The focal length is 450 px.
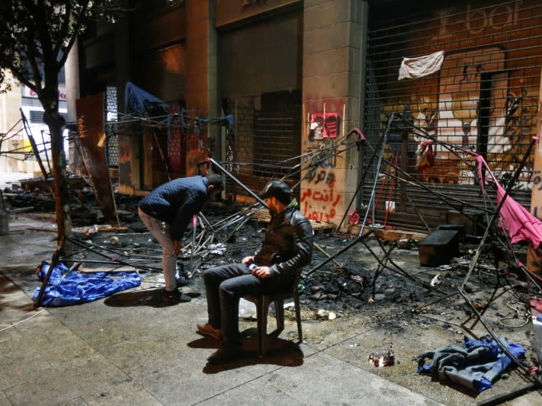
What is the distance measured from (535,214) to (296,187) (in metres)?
6.04

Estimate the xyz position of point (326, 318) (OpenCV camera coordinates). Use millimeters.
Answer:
(638, 1319, 5159)

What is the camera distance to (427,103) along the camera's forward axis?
961cm

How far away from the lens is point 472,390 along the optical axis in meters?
3.52

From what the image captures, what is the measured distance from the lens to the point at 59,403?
3.47 meters

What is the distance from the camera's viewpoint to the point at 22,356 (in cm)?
428

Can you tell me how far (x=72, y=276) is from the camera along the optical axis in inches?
254

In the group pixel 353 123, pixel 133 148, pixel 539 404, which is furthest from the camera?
pixel 133 148

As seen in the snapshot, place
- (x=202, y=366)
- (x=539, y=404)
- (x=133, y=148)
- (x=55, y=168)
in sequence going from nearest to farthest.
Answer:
(x=539, y=404), (x=202, y=366), (x=55, y=168), (x=133, y=148)

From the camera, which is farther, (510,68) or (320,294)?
(510,68)

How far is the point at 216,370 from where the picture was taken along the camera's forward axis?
3.96m

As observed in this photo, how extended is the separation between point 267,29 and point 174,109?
16.6 ft

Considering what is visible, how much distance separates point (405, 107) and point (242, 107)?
561cm

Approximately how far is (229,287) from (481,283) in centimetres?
411

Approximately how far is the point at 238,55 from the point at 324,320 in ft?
34.9

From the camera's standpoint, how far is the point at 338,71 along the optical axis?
10.0 metres

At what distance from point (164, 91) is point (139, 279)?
39.6 feet

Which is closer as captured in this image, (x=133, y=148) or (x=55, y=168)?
(x=55, y=168)

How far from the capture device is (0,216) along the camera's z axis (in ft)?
34.1

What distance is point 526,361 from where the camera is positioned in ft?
12.9

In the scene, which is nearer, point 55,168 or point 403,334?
point 403,334

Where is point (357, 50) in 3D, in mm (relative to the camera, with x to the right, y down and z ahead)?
(1915, -3388, 9990)

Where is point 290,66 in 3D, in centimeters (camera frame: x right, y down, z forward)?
(51, -366, 1209)
